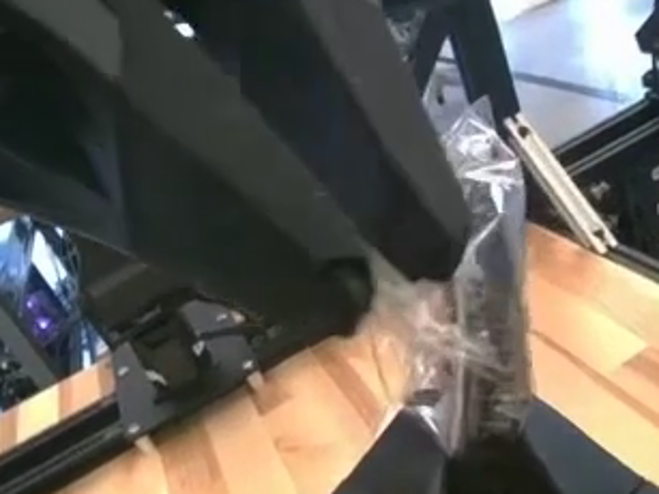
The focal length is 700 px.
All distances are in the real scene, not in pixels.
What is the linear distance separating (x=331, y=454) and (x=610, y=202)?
0.411m

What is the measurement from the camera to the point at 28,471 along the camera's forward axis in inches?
24.53

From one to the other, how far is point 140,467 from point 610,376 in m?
0.386

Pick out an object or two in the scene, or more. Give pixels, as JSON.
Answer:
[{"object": "crinkled clear sachet", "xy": [477, 312]}]

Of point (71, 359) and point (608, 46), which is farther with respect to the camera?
point (608, 46)

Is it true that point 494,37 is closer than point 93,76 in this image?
No

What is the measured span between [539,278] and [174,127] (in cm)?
55.7

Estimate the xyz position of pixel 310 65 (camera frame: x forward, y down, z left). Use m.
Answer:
(0.095, -0.024, 0.002)

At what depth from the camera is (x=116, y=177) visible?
0.085 metres

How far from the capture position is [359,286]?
0.080 m

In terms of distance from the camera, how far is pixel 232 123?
0.279ft

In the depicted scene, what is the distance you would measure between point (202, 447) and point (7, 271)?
2004mm

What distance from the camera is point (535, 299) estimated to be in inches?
22.50

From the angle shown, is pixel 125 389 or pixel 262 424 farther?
pixel 125 389

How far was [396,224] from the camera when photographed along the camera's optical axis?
0.285 ft

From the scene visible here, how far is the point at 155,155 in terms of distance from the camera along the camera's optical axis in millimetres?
81

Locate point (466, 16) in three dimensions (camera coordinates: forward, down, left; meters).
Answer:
(0.600, -0.197, -0.119)

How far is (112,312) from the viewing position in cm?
56.1
